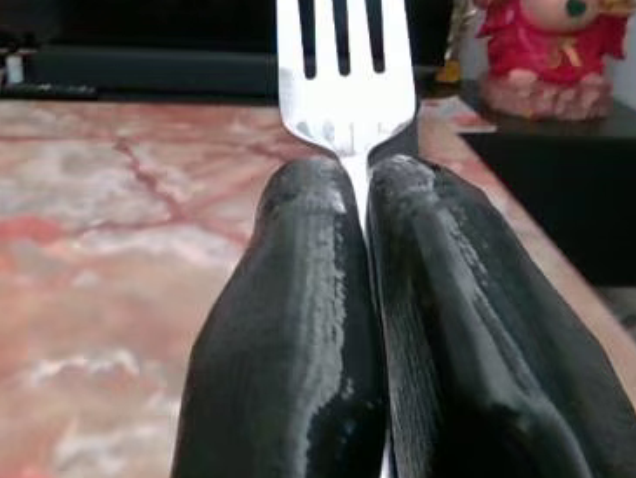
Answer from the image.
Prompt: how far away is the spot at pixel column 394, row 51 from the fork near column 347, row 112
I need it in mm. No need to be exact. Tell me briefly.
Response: approx 16 mm

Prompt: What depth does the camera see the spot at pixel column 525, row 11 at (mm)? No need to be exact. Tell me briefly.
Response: Looks like 1451 mm.

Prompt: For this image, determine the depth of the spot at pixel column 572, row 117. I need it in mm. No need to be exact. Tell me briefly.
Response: Roughly 1498 mm.

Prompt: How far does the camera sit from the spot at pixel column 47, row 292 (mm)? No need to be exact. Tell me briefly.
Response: Depth: 443 mm.

